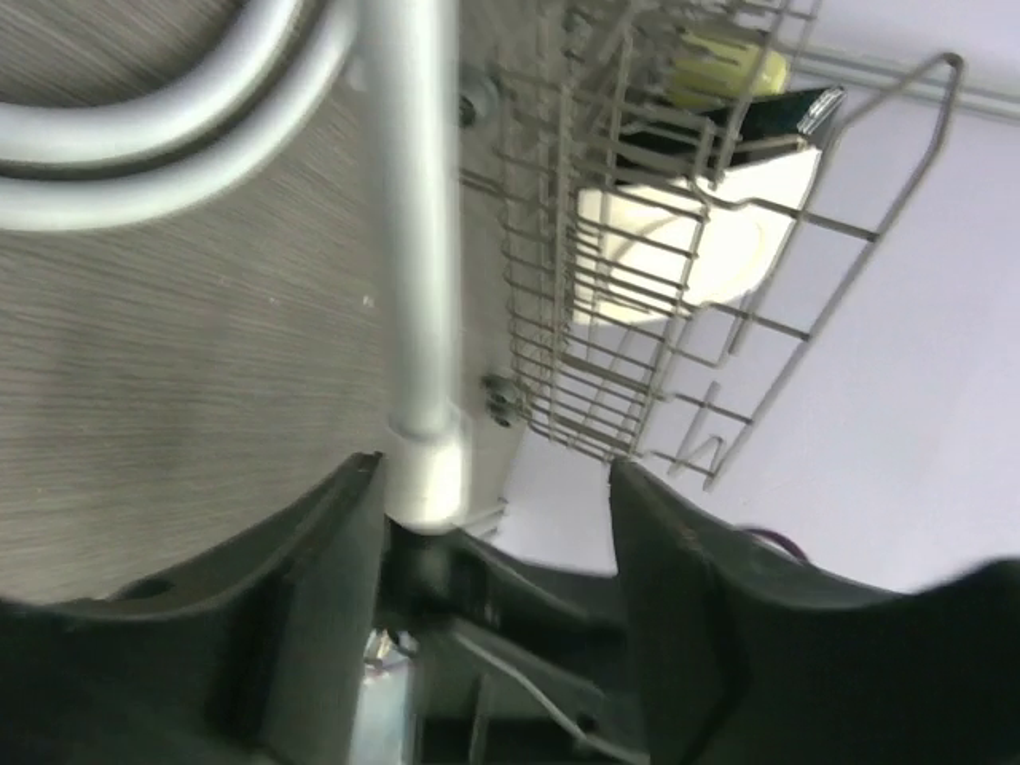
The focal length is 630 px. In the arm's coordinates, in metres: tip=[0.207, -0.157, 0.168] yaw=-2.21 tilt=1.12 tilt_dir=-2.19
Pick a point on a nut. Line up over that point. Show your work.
Nut: at (427, 462)
Going straight down, the gripper lands at: (449, 442)
Gap right in the picture: about -0.007 m
Gap up in the picture: about -0.001 m
Picture right, in the arm's axes = (cos(yaw), sin(yaw)) = (cos(-2.21), sin(-2.21)) = (-0.597, -0.803)
Picture up, in the arm's axes = (-sin(yaw), cos(yaw)) = (0.803, -0.597)
Move = gap right * picture right + gap up * picture up = -0.007 * (-0.597, -0.803) + (-0.001) * (0.803, -0.597) = (0.003, 0.006) m
Goal = tip + move = (0.207, -0.157) + (0.003, 0.006) = (0.210, -0.151) m
Distance to move = sqrt(0.003^2 + 0.006^2) = 0.007 m
Lined up already (within 0.02 m)? 0.007 < 0.02, so yes
